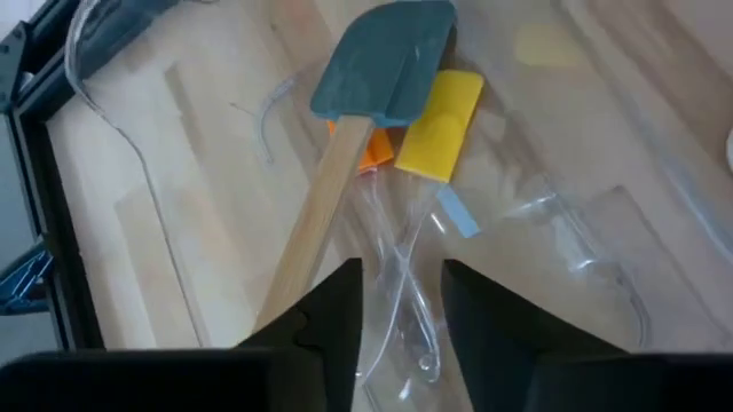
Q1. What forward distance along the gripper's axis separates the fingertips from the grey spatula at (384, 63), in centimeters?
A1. Approx. 10.4 cm

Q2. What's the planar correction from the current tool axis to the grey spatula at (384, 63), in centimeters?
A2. Left by 0.3 cm / up by 6.1 cm

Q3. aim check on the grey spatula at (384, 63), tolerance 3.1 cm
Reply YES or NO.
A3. NO

